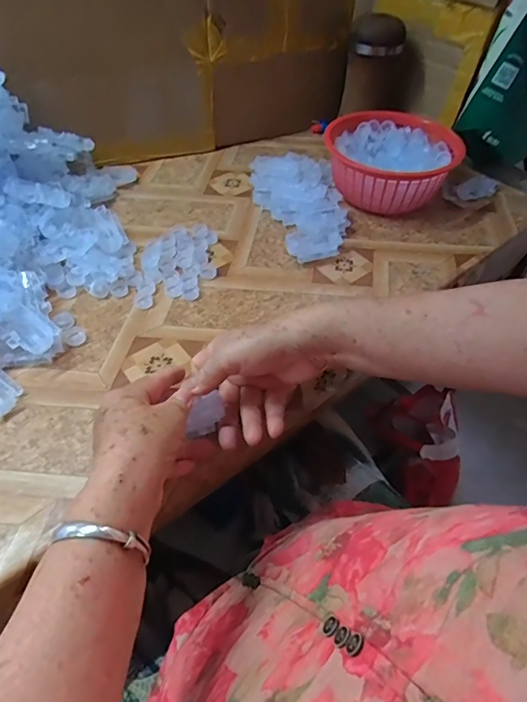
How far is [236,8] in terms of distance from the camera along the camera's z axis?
0.717m

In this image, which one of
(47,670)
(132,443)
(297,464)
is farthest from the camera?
(297,464)

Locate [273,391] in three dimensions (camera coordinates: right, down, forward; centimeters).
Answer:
(0.9, 3.5, 40.7)

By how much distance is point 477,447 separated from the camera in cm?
121.7

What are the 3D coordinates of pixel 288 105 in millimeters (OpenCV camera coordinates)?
(46, -453, 854)

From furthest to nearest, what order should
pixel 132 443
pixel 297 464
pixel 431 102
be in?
pixel 431 102
pixel 297 464
pixel 132 443

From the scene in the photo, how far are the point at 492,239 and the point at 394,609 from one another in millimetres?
563

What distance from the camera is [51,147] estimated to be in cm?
64.2

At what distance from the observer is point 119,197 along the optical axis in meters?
0.681

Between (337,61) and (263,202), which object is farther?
(337,61)

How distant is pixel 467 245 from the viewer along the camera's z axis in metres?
0.636

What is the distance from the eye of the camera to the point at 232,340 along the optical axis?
0.361 m

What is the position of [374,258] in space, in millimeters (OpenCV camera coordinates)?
(148, -123, 613)

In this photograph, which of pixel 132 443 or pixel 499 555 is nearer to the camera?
pixel 499 555

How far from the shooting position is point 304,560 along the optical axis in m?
0.344

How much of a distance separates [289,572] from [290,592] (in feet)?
0.098

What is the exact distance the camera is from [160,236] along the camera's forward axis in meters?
0.610

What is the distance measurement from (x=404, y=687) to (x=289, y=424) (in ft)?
0.952

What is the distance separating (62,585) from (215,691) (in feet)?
0.387

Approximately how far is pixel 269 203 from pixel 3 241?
353mm

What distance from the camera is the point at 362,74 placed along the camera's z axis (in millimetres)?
787

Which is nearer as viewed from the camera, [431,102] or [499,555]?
[499,555]

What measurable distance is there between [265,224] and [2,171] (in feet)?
1.100
